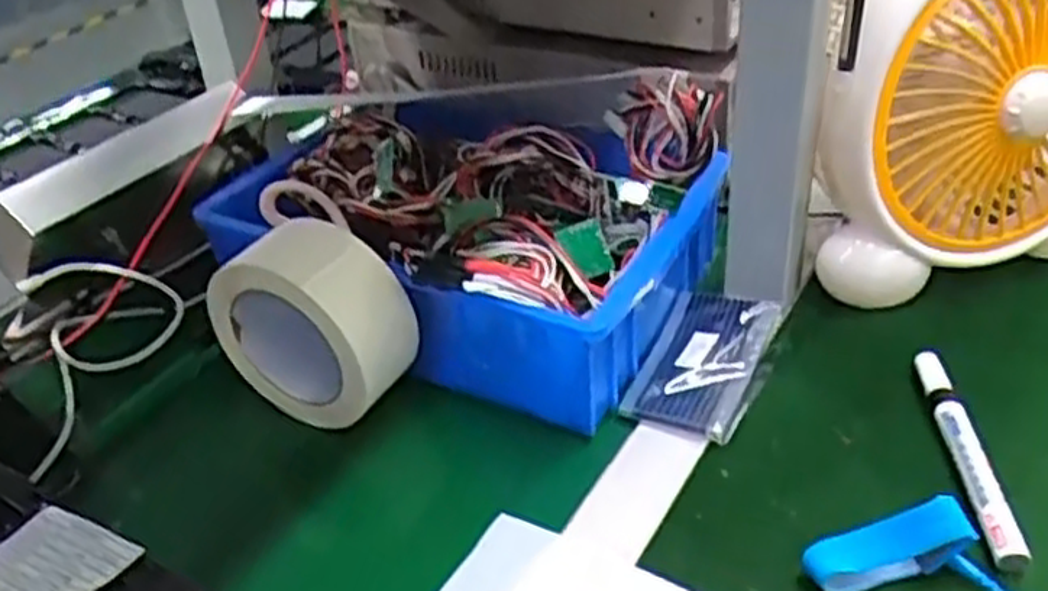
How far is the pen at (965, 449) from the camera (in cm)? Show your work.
Opposite edges: (925, 350), (1018, 572)
Physical span across the view ≈ 12.4 cm
Span in the image = √((1018 − 925)² + (572 − 350)²) = 241 px
Focal length ≈ 960 px
Distance from the camera = focal length × physical span / span in the image = 960 × 12.4 / 241 = 49.4 cm
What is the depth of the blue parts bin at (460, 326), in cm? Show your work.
Opposite edges: (193, 217), (716, 217)
Physical span across the view ≈ 34.0 cm
Span in the image = 716 − 193 = 523 px
Distance from the camera = focal length × physical span / span in the image = 960 × 34.0 / 523 = 62.4 cm
